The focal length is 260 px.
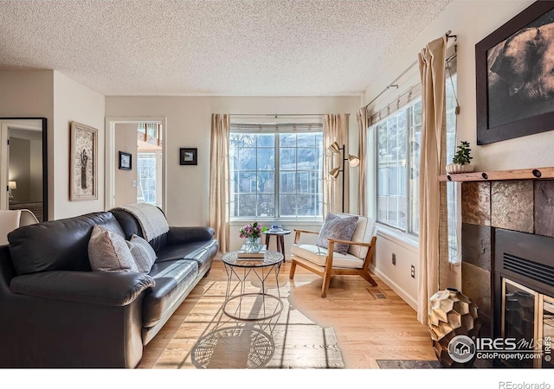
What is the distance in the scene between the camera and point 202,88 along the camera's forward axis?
12.6 feet

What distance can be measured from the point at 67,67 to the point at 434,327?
4541 millimetres

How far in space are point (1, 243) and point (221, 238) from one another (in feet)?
7.62

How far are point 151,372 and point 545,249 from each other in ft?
6.00

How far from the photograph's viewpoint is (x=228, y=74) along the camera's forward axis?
11.0 ft

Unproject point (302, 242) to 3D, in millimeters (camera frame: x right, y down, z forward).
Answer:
(402, 756, 4141)

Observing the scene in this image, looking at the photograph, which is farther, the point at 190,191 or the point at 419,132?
the point at 190,191

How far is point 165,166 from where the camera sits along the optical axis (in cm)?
408

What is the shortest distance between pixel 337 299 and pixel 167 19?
3.04 metres

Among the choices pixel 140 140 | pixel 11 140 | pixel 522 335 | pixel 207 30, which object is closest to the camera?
pixel 522 335

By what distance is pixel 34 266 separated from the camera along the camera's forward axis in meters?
1.64

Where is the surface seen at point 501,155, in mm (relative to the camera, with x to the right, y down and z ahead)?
(1369, -240, 1604)

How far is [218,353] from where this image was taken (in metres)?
1.80

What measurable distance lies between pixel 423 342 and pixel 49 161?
441 cm

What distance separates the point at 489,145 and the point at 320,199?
2.60 metres

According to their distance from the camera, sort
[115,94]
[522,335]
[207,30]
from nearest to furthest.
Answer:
[522,335] < [207,30] < [115,94]

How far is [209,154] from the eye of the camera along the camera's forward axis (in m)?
4.09

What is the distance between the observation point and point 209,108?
410cm

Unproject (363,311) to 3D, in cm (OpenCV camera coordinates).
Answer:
(79, 108, 242)

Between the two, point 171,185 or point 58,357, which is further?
point 171,185

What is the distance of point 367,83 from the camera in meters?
3.64

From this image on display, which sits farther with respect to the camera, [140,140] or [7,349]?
[140,140]

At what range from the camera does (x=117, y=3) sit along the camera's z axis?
2090mm
